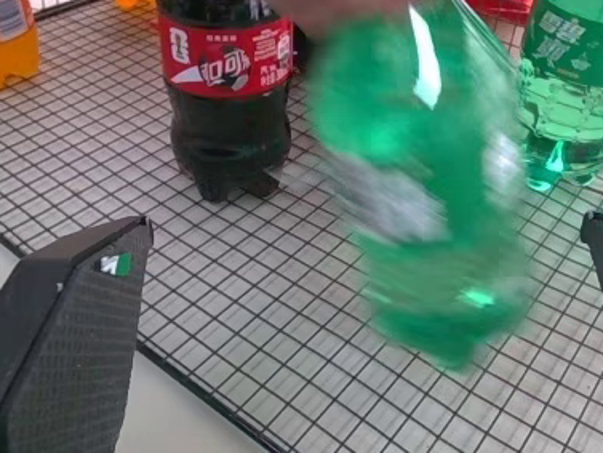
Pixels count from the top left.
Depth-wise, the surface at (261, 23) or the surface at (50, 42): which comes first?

surface at (261, 23)

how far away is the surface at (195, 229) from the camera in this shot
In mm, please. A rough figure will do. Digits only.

316

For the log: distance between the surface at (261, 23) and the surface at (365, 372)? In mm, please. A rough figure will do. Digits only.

153

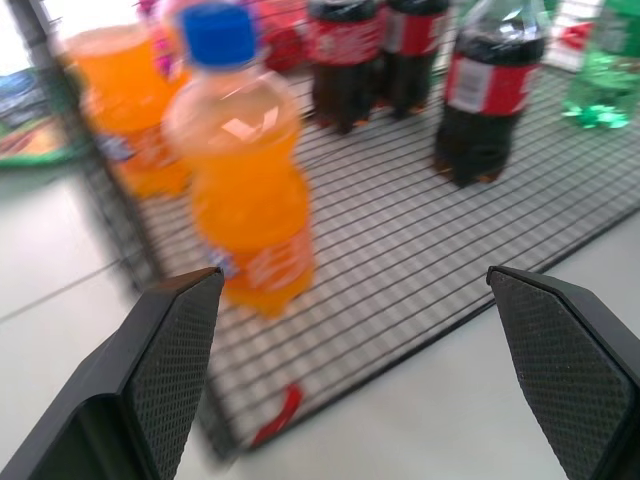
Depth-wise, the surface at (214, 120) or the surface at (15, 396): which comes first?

surface at (214, 120)

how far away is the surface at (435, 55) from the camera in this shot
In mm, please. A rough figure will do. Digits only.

348

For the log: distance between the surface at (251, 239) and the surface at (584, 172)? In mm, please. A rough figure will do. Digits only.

296

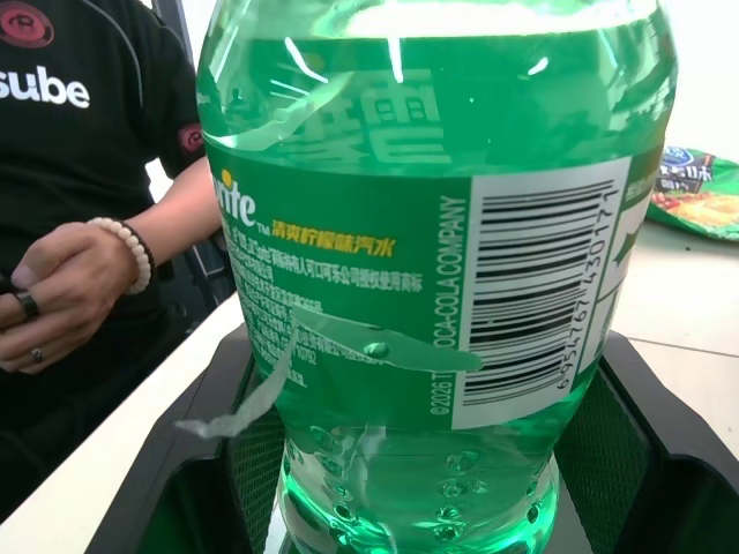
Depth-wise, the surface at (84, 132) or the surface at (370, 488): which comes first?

surface at (370, 488)

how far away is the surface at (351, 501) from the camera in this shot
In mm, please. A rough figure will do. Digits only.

72

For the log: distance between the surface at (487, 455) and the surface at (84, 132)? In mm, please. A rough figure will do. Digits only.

576

